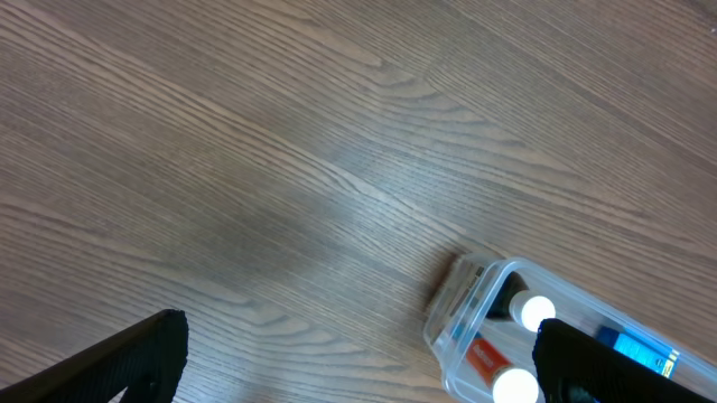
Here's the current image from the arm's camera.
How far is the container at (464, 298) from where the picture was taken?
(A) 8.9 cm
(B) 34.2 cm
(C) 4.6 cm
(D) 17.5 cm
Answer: (B) 34.2 cm
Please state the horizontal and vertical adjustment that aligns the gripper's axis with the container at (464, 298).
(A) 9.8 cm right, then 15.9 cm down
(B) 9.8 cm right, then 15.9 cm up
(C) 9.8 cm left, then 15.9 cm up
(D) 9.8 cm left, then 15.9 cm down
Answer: (A) 9.8 cm right, then 15.9 cm down
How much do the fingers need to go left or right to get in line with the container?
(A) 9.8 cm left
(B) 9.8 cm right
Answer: (B) 9.8 cm right
